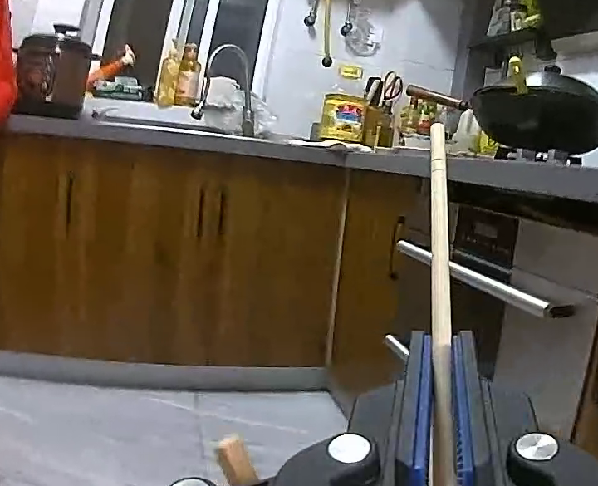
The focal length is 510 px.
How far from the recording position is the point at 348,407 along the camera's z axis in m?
1.466

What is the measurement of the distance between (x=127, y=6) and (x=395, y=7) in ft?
3.750

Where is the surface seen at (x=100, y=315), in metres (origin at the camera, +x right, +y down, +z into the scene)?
(-0.606, 0.212, 1.453)

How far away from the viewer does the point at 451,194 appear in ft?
3.194

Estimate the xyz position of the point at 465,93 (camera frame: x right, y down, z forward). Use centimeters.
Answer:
(61.5, -57.2, 181.2)

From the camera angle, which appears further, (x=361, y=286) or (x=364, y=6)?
(x=364, y=6)

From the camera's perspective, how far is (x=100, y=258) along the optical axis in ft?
4.677

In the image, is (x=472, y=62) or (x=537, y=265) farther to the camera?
(x=472, y=62)

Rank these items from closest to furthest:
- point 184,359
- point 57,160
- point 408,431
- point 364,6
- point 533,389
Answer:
point 408,431 → point 533,389 → point 57,160 → point 184,359 → point 364,6

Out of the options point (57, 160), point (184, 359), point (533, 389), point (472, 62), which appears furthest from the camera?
point (472, 62)

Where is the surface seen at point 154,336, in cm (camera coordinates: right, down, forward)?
(-45.1, 27.9, 150.3)

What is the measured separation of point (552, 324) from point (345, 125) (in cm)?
130.1

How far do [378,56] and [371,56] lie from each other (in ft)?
0.093

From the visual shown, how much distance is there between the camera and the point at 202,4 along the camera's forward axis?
199.2 cm

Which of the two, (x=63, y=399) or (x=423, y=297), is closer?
(x=423, y=297)

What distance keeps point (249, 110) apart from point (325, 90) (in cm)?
34.2

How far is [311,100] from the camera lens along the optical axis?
6.614 ft

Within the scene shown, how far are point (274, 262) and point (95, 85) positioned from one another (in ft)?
3.513

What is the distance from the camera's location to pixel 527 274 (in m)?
0.699

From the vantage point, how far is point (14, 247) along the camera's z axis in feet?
4.455

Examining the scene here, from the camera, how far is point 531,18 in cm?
135.5

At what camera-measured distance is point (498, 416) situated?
0.087m

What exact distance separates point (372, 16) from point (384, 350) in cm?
143.3
